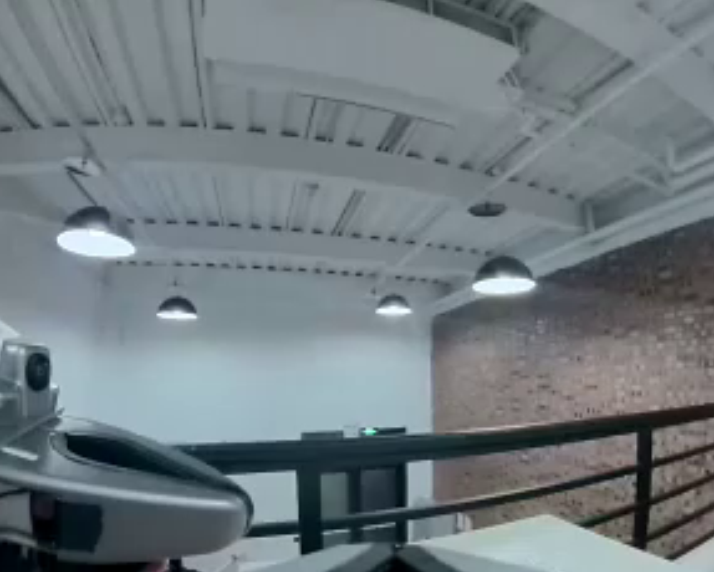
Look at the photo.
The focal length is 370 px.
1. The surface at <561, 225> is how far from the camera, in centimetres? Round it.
The surface at <561, 225> is at a depth of 347 centimetres.
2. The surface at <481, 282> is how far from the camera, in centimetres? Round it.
The surface at <481, 282> is at a depth of 283 centimetres.
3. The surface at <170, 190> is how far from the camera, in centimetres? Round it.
The surface at <170, 190> is at a depth of 364 centimetres.
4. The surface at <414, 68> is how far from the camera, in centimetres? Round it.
The surface at <414, 68> is at a depth of 179 centimetres.
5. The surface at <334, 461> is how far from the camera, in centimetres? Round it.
The surface at <334, 461> is at a depth of 92 centimetres.
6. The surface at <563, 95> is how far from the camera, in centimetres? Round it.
The surface at <563, 95> is at a depth of 218 centimetres.
